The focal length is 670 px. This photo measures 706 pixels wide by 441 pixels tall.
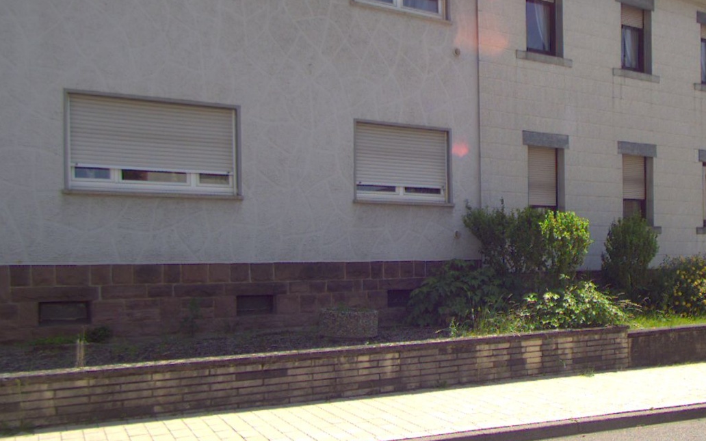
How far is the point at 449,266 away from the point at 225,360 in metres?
4.64

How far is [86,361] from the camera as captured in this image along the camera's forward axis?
23.3 feet

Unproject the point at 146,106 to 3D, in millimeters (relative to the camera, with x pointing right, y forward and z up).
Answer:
(-2794, 9841, 1492)

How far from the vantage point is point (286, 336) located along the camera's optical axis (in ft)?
28.1

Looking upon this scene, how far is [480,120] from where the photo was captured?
11.9m

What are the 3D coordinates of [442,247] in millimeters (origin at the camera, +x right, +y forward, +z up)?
(1569, 11577, -440)

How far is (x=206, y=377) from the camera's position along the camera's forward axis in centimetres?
655

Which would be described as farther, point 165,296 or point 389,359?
point 165,296

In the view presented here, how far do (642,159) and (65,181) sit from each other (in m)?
10.9

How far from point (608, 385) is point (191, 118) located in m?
6.68

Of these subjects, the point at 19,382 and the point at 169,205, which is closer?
the point at 19,382

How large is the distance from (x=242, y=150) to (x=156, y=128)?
3.86 feet

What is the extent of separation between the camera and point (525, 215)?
33.4 ft

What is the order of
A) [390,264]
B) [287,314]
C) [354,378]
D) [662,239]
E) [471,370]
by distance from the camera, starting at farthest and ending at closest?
1. [662,239]
2. [390,264]
3. [287,314]
4. [471,370]
5. [354,378]

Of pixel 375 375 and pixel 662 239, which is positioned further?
pixel 662 239

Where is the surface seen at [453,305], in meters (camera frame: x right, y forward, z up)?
(1.50, 9.87, -1.22)

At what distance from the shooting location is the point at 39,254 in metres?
9.10

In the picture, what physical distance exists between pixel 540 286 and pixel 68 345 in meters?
6.64

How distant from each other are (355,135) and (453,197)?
202 centimetres

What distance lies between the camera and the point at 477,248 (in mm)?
11766

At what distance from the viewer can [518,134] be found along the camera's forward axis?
12330 mm

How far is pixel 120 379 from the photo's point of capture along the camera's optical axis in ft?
20.7

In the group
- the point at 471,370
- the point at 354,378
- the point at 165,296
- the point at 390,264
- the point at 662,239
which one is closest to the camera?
the point at 354,378
